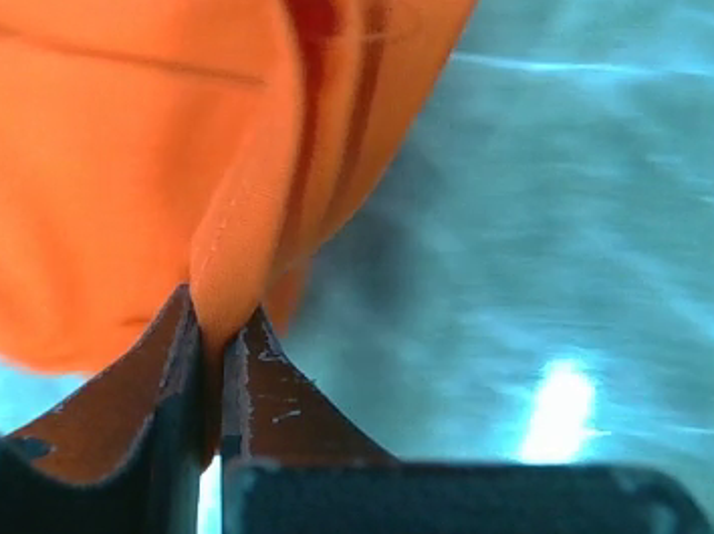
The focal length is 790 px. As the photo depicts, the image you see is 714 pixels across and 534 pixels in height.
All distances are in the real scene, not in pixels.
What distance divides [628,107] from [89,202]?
14.5 cm

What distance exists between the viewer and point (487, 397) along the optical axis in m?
0.21

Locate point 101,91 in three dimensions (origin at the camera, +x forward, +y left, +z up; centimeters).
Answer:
(21.1, 7.1, 4.9)

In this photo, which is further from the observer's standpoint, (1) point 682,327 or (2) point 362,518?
(1) point 682,327

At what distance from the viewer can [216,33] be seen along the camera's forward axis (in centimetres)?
20.8

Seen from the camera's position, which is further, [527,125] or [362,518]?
[527,125]

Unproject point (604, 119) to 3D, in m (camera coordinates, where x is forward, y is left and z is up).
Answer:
(0.207, -0.062, 0.038)

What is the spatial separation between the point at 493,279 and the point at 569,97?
1.98 inches

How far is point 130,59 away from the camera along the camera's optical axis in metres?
0.21

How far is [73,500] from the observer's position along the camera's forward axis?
4.2cm

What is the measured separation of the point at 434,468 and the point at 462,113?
0.599 ft

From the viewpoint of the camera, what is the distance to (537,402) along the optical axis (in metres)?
0.21

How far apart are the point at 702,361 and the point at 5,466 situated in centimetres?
20.0

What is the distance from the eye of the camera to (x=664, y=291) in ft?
0.68

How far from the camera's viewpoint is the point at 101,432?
0.261 ft

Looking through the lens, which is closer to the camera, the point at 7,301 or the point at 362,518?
the point at 362,518

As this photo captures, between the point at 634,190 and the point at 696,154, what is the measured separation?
0.02m

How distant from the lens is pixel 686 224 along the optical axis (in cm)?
20.6

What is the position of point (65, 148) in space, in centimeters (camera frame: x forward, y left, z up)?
(21.4, 8.3, 3.4)

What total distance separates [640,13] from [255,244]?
12.8 cm

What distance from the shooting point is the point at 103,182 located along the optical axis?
0.700 ft
